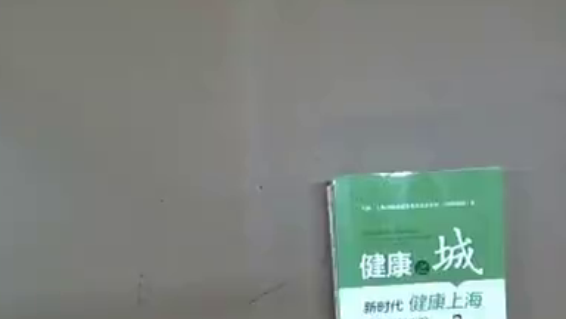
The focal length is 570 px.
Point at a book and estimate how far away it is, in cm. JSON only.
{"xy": [417, 237], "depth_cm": 57.4}
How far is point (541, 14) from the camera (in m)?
0.621
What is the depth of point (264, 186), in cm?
60.8
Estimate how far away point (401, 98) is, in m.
0.614
